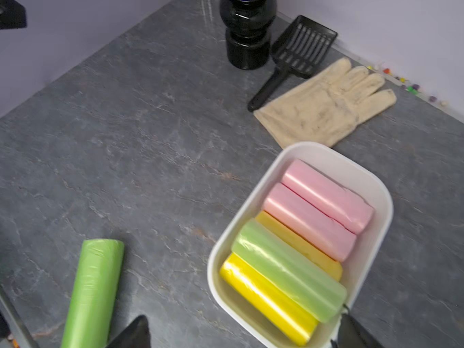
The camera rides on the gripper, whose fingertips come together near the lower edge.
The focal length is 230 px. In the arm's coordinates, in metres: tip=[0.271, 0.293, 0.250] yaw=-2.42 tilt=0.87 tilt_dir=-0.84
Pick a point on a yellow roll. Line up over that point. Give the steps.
Yellow roll: at (295, 322)
Spot straight below the gripper: (243, 315)
Error right in the picture ≈ 0.060 m
Error up in the picture ≈ -0.006 m
Picture right, in the arm's axes = (cos(yaw), sin(yaw)) = (cos(-2.42), sin(-2.42)) = (-0.751, -0.661)
Picture up, in the arm's axes = (-sin(yaw), cos(yaw)) = (0.661, -0.751)
Move = error right × picture right + error up × picture up = 0.060 × (-0.751, -0.661) + (-0.006) × (0.661, -0.751) = (-0.049, -0.035) m
Goal = tip + move = (0.271, 0.293) + (-0.049, -0.035) = (0.222, 0.258) m
Distance to move = √((-0.049)² + (-0.035)²) = 0.060 m
Lined up to begin with (within 0.02 m)? 0.060 ≥ 0.02, so no
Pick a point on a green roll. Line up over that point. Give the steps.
Green roll: at (101, 252)
Spot straight below the gripper: (243, 315)
Error right in the picture ≈ -0.189 m
Error up in the picture ≈ 0.068 m
Picture right, in the arm's axes = (cos(yaw), sin(yaw)) = (cos(-2.42), sin(-2.42)) = (-0.751, -0.661)
Picture up, in the arm's axes = (-sin(yaw), cos(yaw)) = (0.661, -0.751)
Move = error right × picture right + error up × picture up = -0.189 × (-0.751, -0.661) + 0.068 × (0.661, -0.751) = (0.187, 0.074) m
Goal = tip + move = (0.271, 0.293) + (0.187, 0.074) = (0.458, 0.367) m
Distance to move = √(0.187² + 0.074²) = 0.201 m
Lined up to begin with (within 0.02 m)? 0.201 ≥ 0.02, so no
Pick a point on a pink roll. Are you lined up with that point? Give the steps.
Pink roll: at (284, 204)
Spot straight below the gripper: (243, 315)
Error right in the picture ≈ 0.056 m
Error up in the picture ≈ 0.130 m
Picture right, in the arm's axes = (cos(yaw), sin(yaw)) = (cos(-2.42), sin(-2.42)) = (-0.751, -0.661)
Picture up, in the arm's axes = (-sin(yaw), cos(yaw)) = (0.661, -0.751)
Move = error right × picture right + error up × picture up = 0.056 × (-0.751, -0.661) + 0.130 × (0.661, -0.751) = (0.044, -0.135) m
Goal = tip + move = (0.271, 0.293) + (0.044, -0.135) = (0.315, 0.158) m
Distance to move = √(0.044² + (-0.135)²) = 0.142 m
Lined up (within 0.02 m)? 0.142 ≥ 0.02, so no
